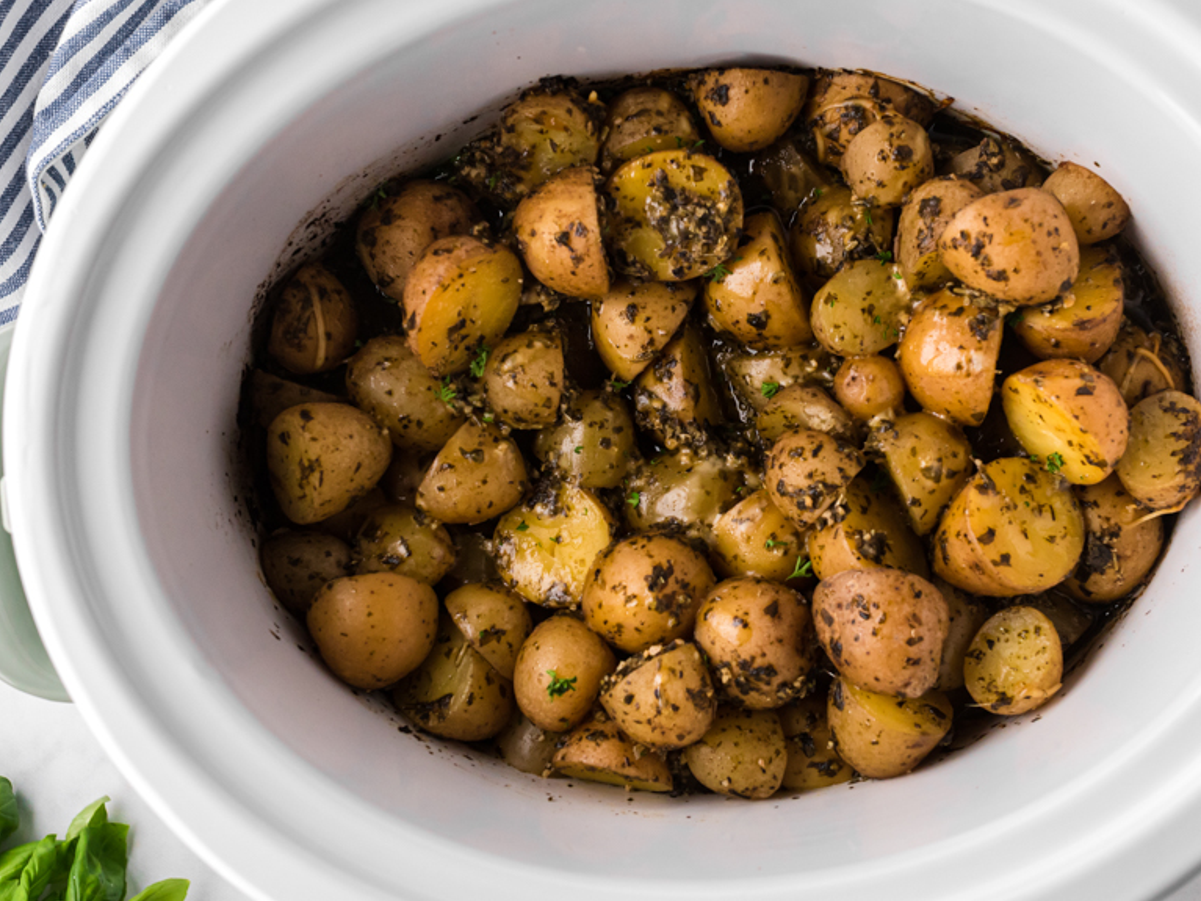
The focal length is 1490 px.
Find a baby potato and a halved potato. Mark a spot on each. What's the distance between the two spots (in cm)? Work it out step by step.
Baby potato: at (1012, 246), depth ≈ 36.0 cm
Halved potato: at (459, 300), depth ≈ 37.7 cm
Difference in the image plane ≈ 13.7 cm
Depth difference = 37.7 - 36.0 = 1.7 cm
Distance = sqrt(difference in the image plane^2 + depth difference^2) = sqrt(13.7^2 + 1.7^2) = 13.8 cm
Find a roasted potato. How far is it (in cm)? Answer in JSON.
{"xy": [1009, 531], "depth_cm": 36.9}
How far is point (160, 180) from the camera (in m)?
0.33
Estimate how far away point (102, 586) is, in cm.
33.0
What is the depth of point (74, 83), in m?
0.44
